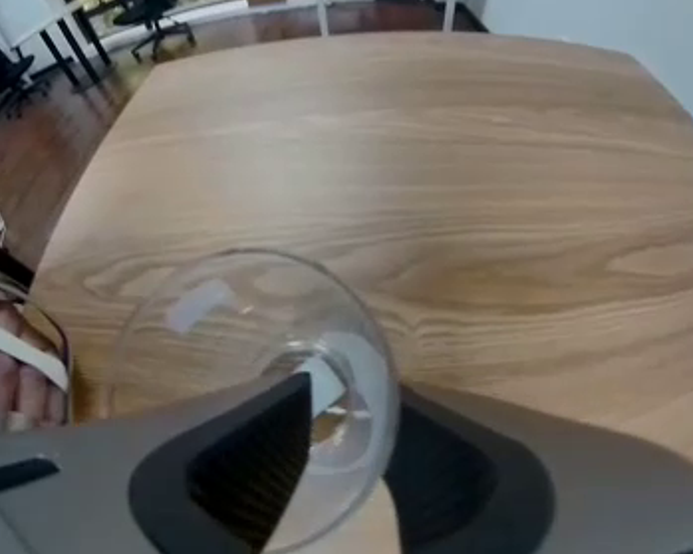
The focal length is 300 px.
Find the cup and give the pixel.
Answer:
[209, 322]

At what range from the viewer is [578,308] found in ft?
0.513

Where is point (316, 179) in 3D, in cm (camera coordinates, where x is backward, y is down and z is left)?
(-20.7, -7.0, 2.2)

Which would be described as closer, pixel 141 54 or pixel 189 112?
pixel 189 112

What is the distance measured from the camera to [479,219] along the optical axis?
0.608ft

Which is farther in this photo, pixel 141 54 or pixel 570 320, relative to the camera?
pixel 141 54

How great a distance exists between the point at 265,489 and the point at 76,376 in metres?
0.171

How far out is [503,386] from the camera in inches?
5.71

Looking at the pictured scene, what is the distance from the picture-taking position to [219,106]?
0.846 ft

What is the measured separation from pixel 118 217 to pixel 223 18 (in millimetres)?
3260

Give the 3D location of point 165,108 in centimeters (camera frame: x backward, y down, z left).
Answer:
(-26.8, -18.2, 20.3)

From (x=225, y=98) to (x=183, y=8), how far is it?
3657 mm

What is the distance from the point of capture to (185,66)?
30.9cm

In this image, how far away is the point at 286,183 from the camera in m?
0.208

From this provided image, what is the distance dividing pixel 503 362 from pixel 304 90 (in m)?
0.283

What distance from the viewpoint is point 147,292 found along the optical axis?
0.179 metres

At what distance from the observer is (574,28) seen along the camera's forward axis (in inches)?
30.20
